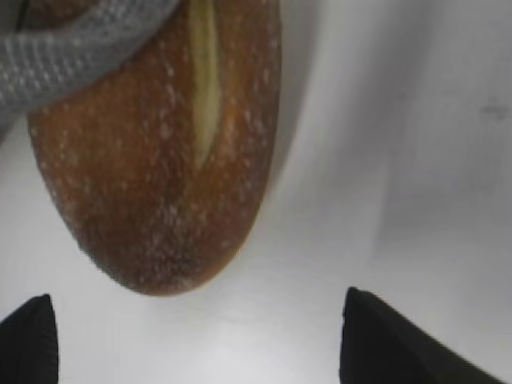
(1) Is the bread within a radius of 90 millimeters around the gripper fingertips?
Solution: Yes.
